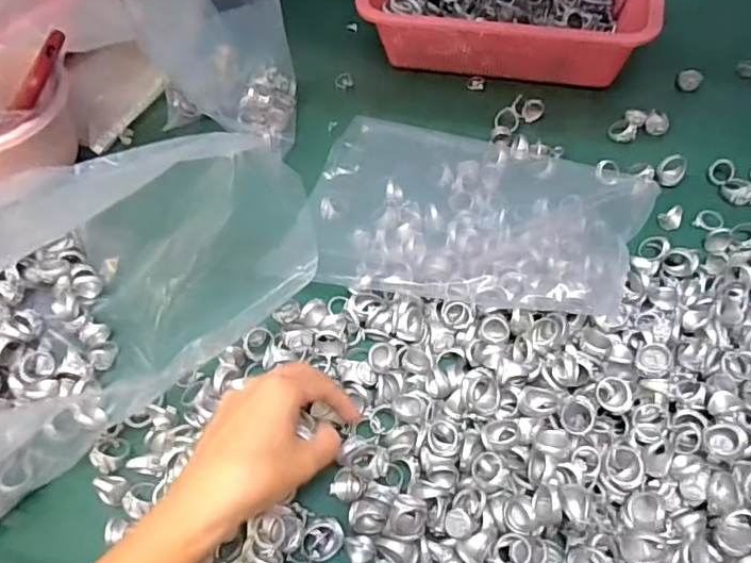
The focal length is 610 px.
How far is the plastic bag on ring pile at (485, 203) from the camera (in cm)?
53.6
